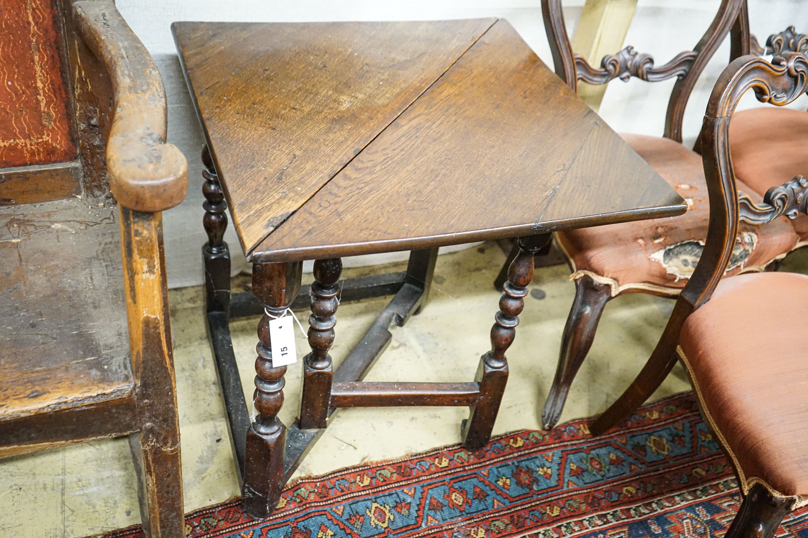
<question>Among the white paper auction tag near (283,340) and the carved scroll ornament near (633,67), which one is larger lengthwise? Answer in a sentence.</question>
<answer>Looking at the white paper auction tag near (283,340) and the carved scroll ornament near (633,67), the one that is larger in reality is the carved scroll ornament.</answer>
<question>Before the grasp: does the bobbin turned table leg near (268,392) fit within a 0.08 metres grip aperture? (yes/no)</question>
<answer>Yes.</answer>
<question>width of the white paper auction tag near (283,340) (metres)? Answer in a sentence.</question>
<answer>The white paper auction tag near (283,340) is approximately 0.05 metres in width.</answer>
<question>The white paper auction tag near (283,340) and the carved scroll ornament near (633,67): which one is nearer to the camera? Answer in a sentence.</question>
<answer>From the camera's viewpoint, the closer of the white paper auction tag near (283,340) and the carved scroll ornament near (633,67) is the white paper auction tag.</answer>
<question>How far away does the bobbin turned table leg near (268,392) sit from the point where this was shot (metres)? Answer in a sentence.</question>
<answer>Measured from the camera, the bobbin turned table leg near (268,392) is 2.04 metres away.</answer>
